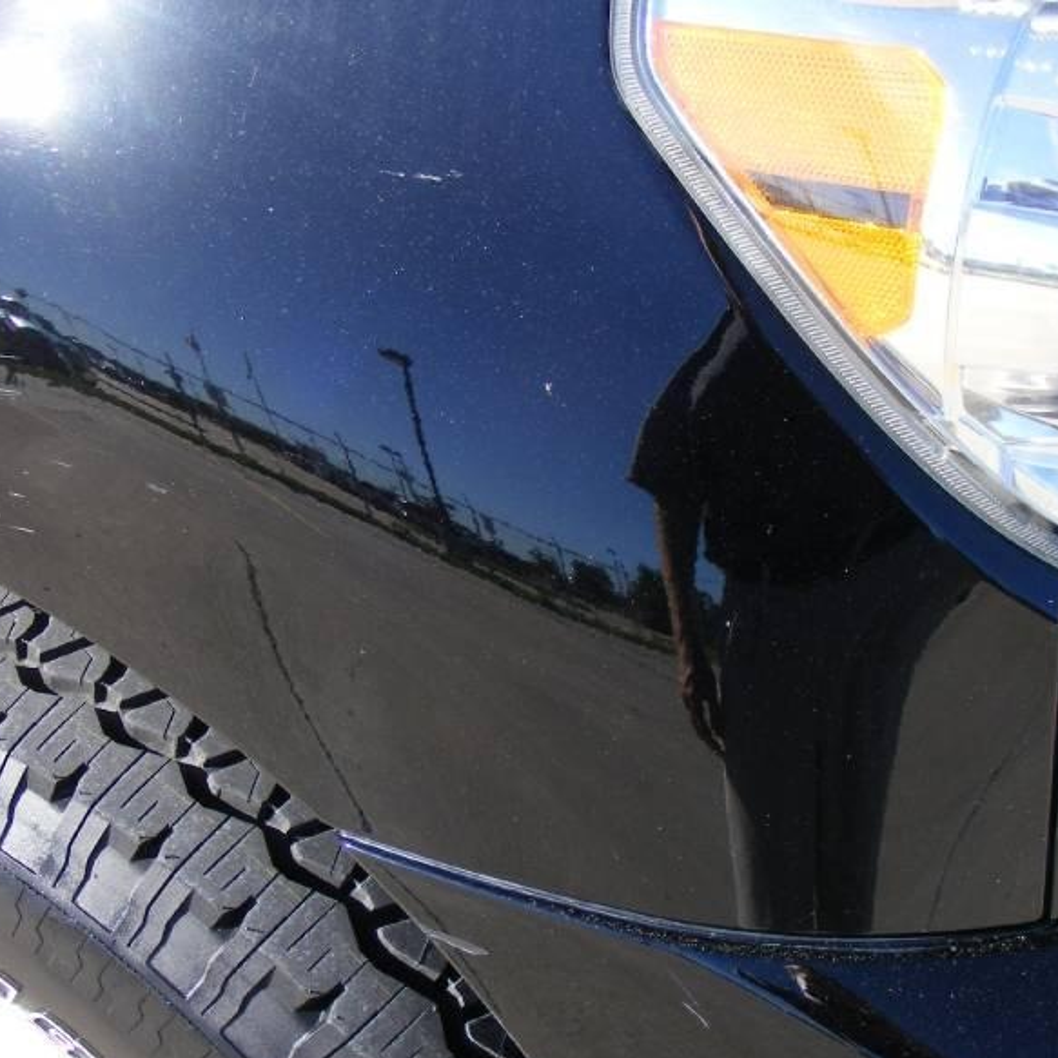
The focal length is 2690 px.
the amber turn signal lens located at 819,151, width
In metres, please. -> 0.100m
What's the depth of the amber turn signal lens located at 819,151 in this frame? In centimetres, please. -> 119.6cm
